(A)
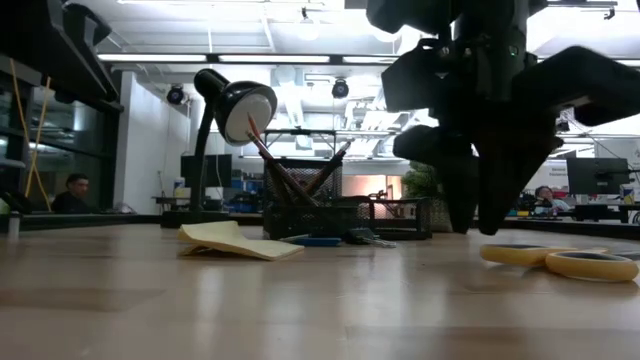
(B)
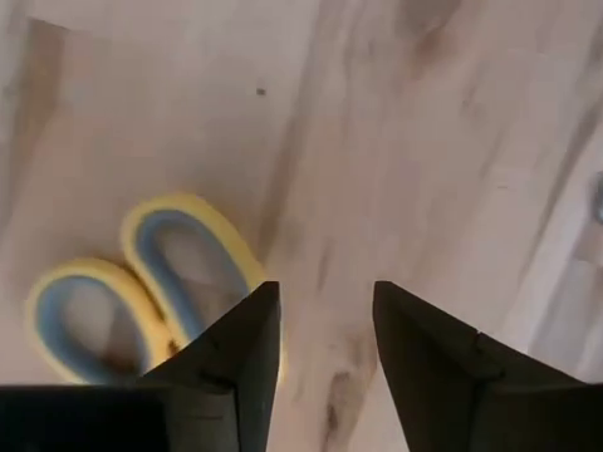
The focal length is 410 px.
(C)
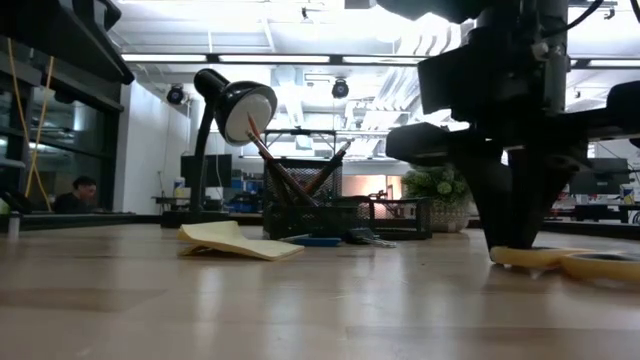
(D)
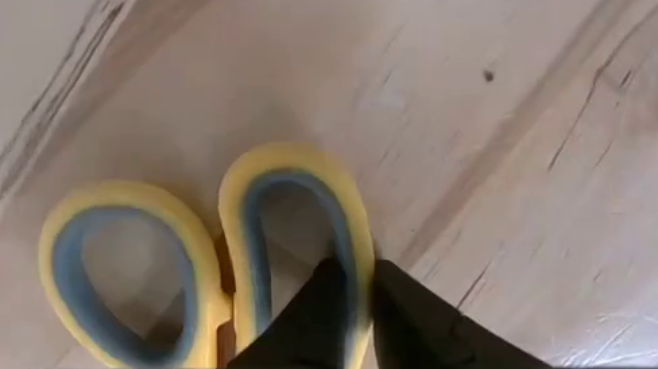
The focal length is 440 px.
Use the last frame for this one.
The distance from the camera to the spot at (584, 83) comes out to 101 millimetres.
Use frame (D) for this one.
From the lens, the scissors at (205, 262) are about 96 millimetres away.
